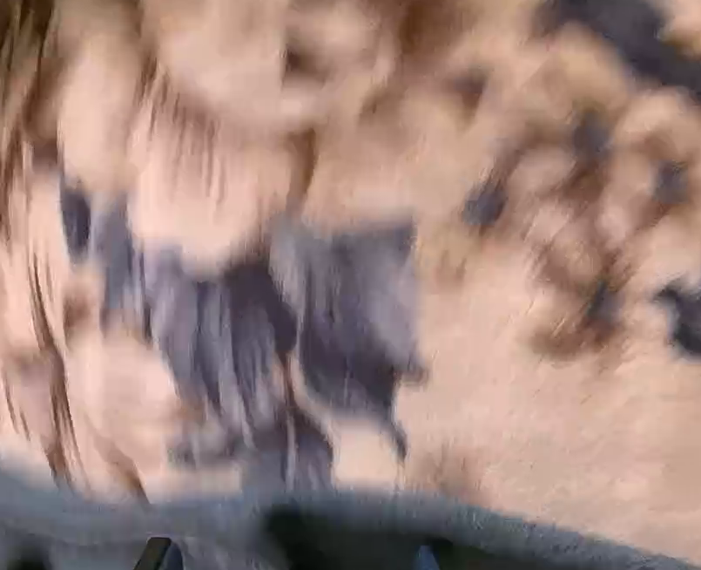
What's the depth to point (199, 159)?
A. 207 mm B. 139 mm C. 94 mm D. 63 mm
A. 207 mm
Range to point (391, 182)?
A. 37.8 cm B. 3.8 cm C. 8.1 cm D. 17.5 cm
D. 17.5 cm
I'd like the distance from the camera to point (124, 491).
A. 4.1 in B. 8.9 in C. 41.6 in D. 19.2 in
B. 8.9 in
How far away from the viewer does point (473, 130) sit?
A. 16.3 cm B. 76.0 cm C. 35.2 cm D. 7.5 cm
A. 16.3 cm
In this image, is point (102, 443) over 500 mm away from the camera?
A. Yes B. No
B. No
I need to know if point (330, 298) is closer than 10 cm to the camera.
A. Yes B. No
B. No
